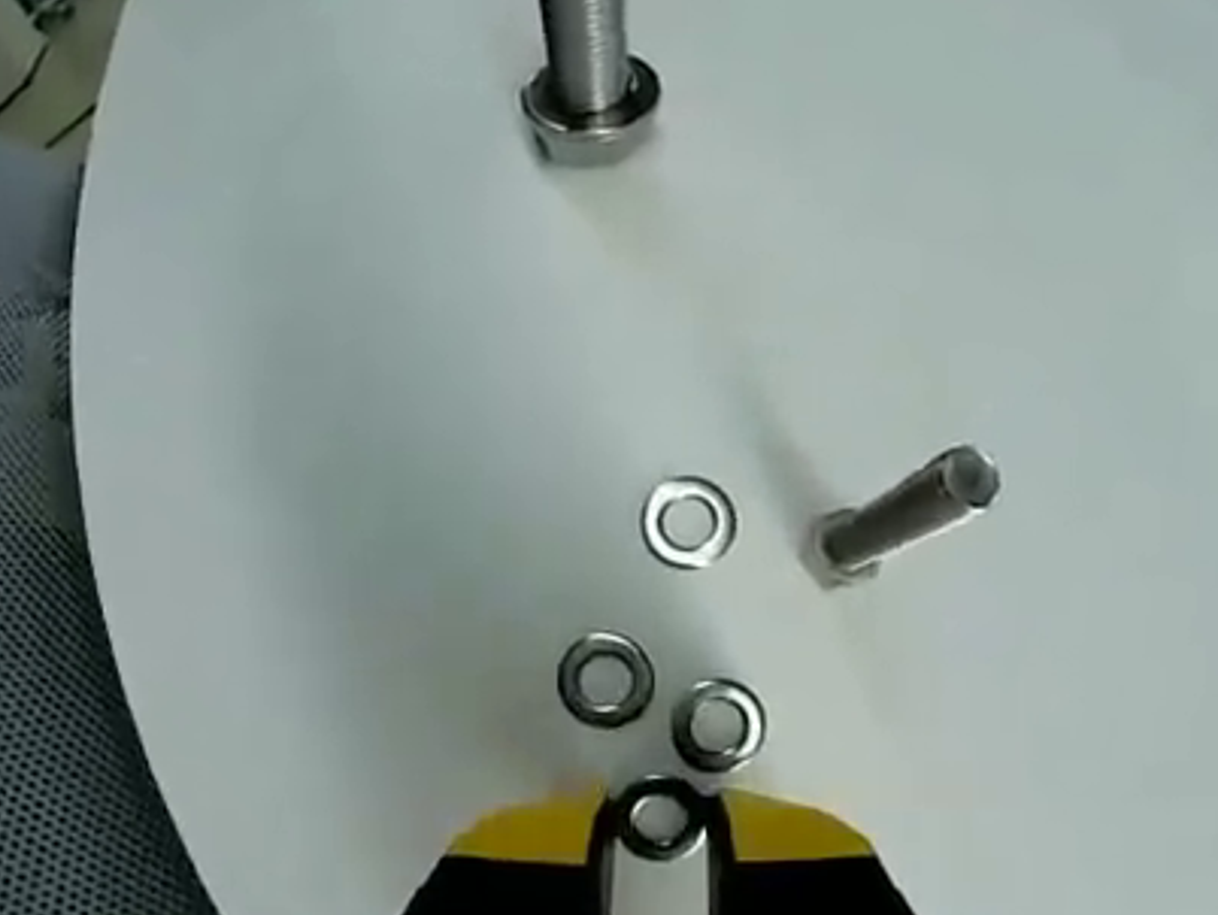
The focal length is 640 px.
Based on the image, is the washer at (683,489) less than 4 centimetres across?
yes
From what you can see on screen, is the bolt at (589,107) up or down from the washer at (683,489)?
up
